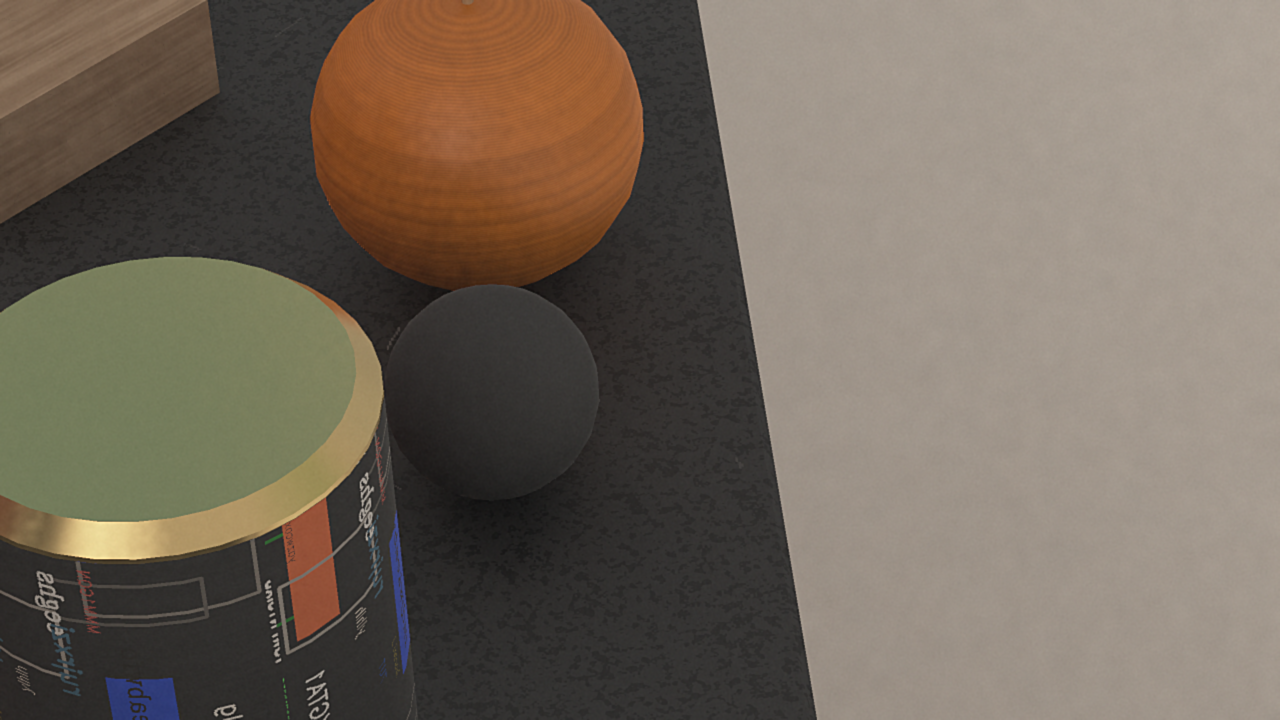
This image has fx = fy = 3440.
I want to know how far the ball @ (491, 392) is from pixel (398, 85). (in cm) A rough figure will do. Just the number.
8

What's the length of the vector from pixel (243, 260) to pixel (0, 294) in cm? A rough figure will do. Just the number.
5

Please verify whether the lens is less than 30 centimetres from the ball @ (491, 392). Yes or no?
No

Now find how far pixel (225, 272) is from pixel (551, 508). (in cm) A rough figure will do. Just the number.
13

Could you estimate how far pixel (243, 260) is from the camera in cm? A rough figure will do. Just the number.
75

